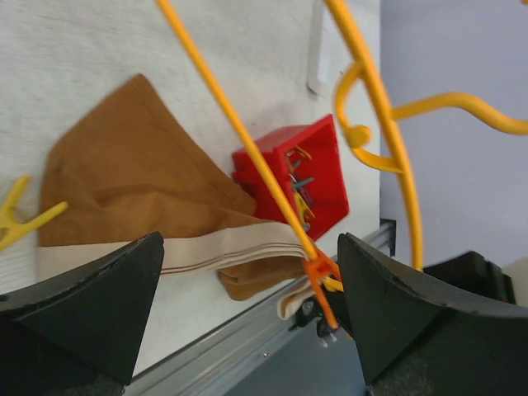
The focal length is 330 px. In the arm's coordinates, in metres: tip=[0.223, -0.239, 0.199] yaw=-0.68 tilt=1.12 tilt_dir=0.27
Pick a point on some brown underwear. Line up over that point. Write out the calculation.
Brown underwear: at (141, 182)
Spot straight below the gripper: (103, 214)
Gap right in the picture ≈ 0.043 m
Gap up in the picture ≈ 0.025 m
Picture right, in the arm's axes = (cos(yaw), sin(yaw)) = (cos(-0.68), sin(-0.68)) = (0.778, -0.629)
Picture up, in the arm's axes = (-sin(yaw), cos(yaw)) = (0.629, 0.778)
Move = gap right * picture right + gap up * picture up = 0.043 * (0.778, -0.629) + 0.025 * (0.629, 0.778) = (0.049, -0.008) m
Target = tip + move = (0.223, -0.239) + (0.049, -0.008) = (0.272, -0.247) m
Length of the move = sqrt(0.049^2 + (-0.008)^2) = 0.050 m
Lined up to begin with (within 0.02 m)? 0.050 >= 0.02, so no
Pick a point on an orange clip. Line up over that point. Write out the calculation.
Orange clip: at (321, 267)
Spot straight below the gripper: (103, 214)
Gap right in the picture ≈ 0.105 m
Gap up in the picture ≈ -0.039 m
Picture right, in the arm's axes = (cos(yaw), sin(yaw)) = (cos(-0.68), sin(-0.68)) = (0.778, -0.629)
Picture up, in the arm's axes = (-sin(yaw), cos(yaw)) = (0.629, 0.778)
Move = gap right * picture right + gap up * picture up = 0.105 * (0.778, -0.629) + (-0.039) * (0.629, 0.778) = (0.057, -0.096) m
Target = tip + move = (0.223, -0.239) + (0.057, -0.096) = (0.280, -0.335) m
Length of the move = sqrt(0.057^2 + (-0.096)^2) = 0.112 m
Lined up to begin with (within 0.02 m)? 0.112 >= 0.02, so no
